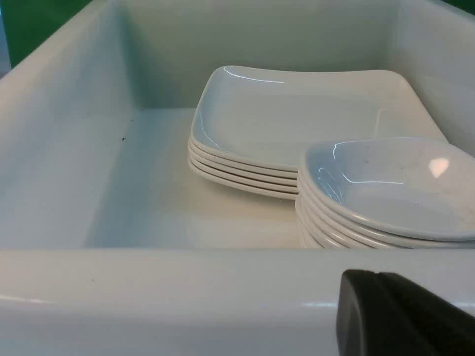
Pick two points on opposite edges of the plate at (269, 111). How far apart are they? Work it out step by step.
Real size ≈ 23.1 cm
Opposite edges: (194, 116), (435, 124)
Size in pixels = √((435 - 194)² + (124 - 116)²) = 241 px
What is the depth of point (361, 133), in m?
0.443
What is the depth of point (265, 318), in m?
0.135
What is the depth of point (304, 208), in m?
0.291
